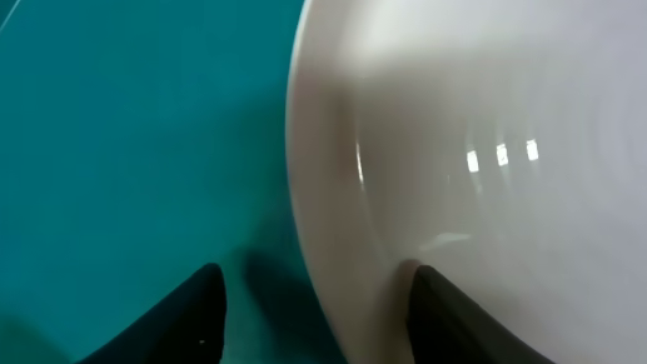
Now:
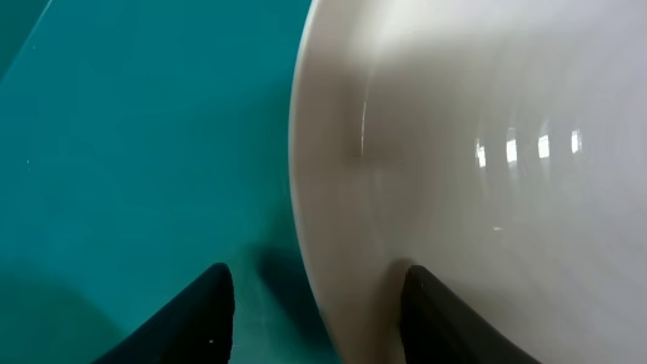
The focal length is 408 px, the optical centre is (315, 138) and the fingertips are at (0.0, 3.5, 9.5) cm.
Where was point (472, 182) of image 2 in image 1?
[464, 186]
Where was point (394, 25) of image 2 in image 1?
[378, 39]
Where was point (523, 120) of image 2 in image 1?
[508, 127]
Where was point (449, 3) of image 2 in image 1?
[426, 21]
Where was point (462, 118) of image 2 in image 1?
[447, 127]
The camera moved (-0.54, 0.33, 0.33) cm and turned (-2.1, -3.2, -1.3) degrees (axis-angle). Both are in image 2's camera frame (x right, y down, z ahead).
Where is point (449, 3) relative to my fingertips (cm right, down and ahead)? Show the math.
In image 1: (426, 21)
Lens distortion: small
With the camera's turn undone = (426, 21) rotated by (2.1, 3.2, 1.3) degrees = (455, 5)
Parallax in x = 455 - 449 = 6 px, too small to triangulate
Estimated depth ~ 9.5 cm
Right of the camera = (x - centre x) * depth / focal length = (449 - 315) * 9.5 / 408 = 3.1 cm
Down from the camera = (y - centre y) * depth / focal length = (3 - 138) * 9.5 / 408 = -3.1 cm
Offset = (right, down, depth) - fingertips = (3.1, -3.1, 9.5) - (0.0, 3.5, 9.5) = (3.1, -6.6, 0.0) cm
Between the fingers? no
